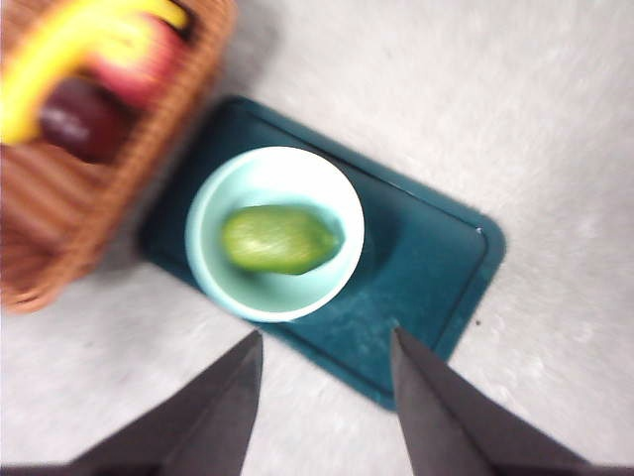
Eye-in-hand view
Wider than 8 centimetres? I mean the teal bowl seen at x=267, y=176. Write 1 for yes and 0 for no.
1
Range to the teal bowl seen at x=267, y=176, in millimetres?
Roughly 333 millimetres from the viewpoint.
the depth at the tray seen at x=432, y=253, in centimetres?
I'd estimate 34 centimetres.
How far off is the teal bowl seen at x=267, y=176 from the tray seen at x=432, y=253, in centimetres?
~14 centimetres
